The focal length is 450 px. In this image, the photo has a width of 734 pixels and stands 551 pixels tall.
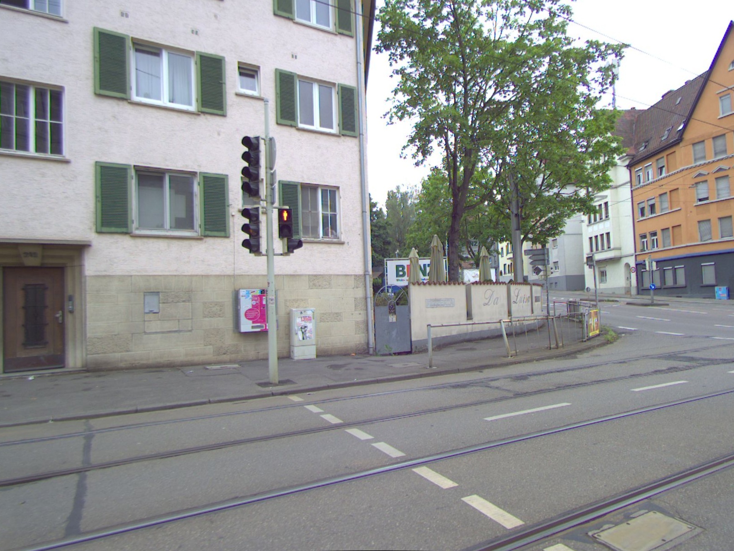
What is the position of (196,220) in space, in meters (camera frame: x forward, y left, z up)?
(11.05, 4.12, 1.27)

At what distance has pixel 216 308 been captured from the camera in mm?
11126

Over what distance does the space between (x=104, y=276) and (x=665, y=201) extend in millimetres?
47335

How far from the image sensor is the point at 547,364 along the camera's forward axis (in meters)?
9.59

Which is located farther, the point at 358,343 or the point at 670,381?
the point at 358,343

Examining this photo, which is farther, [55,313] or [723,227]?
[723,227]

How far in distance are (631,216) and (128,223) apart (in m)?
50.2

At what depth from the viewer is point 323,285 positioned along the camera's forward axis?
12471 mm

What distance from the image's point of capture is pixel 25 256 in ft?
31.2

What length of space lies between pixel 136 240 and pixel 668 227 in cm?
4637

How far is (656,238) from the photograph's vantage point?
4360 cm

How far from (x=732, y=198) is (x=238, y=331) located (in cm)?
4233

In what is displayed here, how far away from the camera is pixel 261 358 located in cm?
1146

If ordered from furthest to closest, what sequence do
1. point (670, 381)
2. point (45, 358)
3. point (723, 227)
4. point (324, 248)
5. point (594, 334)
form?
point (723, 227) > point (594, 334) > point (324, 248) > point (45, 358) > point (670, 381)

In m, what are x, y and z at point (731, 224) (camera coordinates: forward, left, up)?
(36.46, -30.07, 4.05)

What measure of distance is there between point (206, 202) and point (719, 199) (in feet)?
140

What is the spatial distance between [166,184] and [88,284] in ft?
9.12

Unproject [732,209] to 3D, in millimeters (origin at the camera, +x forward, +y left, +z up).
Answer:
(36387, -30090, 5261)

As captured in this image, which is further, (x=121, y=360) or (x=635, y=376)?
(x=121, y=360)

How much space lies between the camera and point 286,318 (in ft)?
39.2

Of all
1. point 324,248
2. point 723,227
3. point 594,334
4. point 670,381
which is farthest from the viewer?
point 723,227

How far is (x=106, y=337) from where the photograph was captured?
9986 mm

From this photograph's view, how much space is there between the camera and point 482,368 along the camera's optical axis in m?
9.48
